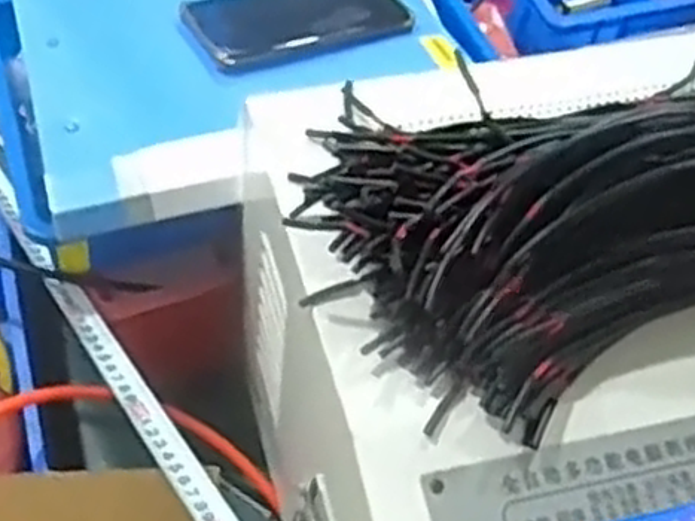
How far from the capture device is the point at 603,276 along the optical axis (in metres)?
0.476

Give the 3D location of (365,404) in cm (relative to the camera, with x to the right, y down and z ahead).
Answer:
(0.7, 6.3, 45.6)

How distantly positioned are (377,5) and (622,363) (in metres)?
0.391

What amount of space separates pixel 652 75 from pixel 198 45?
0.310m

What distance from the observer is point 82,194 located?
627 mm

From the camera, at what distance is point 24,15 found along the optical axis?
74.0 cm

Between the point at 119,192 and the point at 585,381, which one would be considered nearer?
the point at 585,381

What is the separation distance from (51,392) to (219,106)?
22.1cm

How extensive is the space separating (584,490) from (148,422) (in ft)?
0.892

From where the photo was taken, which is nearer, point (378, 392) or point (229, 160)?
point (378, 392)

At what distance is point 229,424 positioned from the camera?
0.772 m

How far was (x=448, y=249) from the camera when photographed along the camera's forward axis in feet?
1.509

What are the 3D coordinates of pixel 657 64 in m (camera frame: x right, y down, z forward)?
(0.183, -0.116, 0.618)

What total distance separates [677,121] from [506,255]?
10.8 cm

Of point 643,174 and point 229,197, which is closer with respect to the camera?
point 643,174

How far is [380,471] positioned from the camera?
444 millimetres

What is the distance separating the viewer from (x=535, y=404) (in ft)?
1.493

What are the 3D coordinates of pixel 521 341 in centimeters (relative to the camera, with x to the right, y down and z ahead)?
(7.7, 3.6, 46.3)

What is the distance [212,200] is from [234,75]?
0.384 ft

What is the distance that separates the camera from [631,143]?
485 millimetres

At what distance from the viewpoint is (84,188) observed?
0.630 meters
